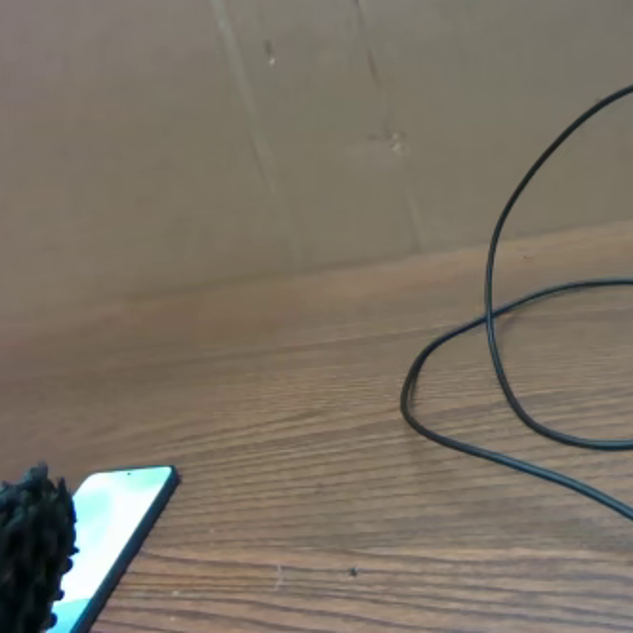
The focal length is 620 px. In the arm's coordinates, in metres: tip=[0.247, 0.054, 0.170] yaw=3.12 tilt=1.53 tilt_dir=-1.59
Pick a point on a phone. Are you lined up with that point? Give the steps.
Phone: pixel (122, 496)
Spot straight below the gripper: below the image
Offset right in the image ~ -0.231 m
Offset up in the image ~ 0.231 m
Image right, in the arm's axes = (cos(yaw), sin(yaw)) = (cos(3.12), sin(3.12)) = (-1.000, 0.022)
Image up, in the arm's axes = (-sin(yaw), cos(yaw)) = (-0.022, -1.000)
Move = offset right * image right + offset up * image up = -0.231 * (-1.000, 0.022) + 0.231 * (-0.022, -1.000) = (0.226, -0.236) m
Target = tip + move = (0.247, 0.054) + (0.226, -0.236) = (0.473, -0.182) m
Distance to move = sqrt(0.226**2 + (-0.236)**2) = 0.327 m
Lined up (within 0.02 m)? 0.327 >= 0.02, so no
